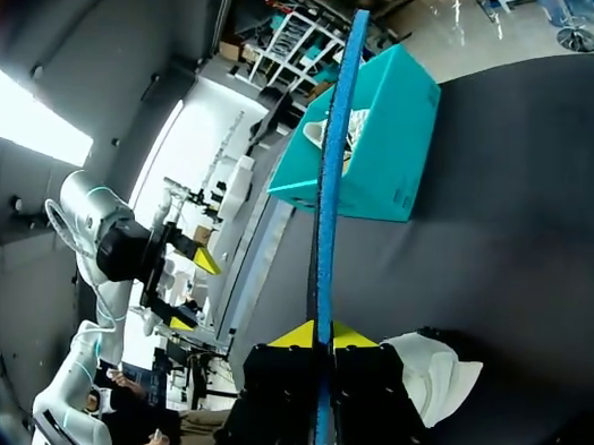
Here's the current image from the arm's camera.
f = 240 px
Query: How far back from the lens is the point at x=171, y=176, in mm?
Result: 4114 millimetres.
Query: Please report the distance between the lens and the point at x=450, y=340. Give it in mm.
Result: 205 millimetres.
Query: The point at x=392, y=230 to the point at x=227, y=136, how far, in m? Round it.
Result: 3.88 metres.
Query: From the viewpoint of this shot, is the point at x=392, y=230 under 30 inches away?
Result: Yep.
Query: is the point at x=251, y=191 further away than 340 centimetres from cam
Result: Nope.
